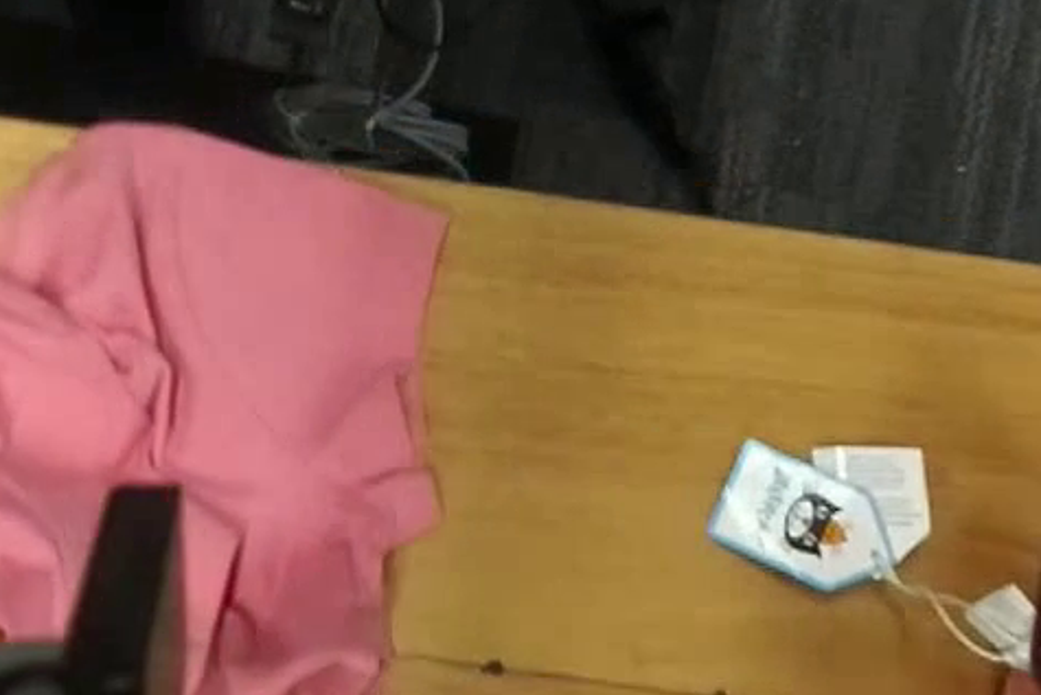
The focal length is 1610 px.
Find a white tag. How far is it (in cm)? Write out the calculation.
Pixel: (879, 470)
Edge pixels: (858, 446), (929, 532)
Apparent size = √((929 − 858)² + (532 − 446)²) = 112 px
Actual size ≈ 3.3 cm
Depth = focal length × actual size ÷ apparent size = 1610 × 3.3 ÷ 112 = 47.4 cm
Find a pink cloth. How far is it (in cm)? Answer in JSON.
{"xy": [167, 334], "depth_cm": 47.0}
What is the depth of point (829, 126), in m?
1.403
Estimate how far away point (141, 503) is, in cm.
14.9
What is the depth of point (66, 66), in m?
1.416
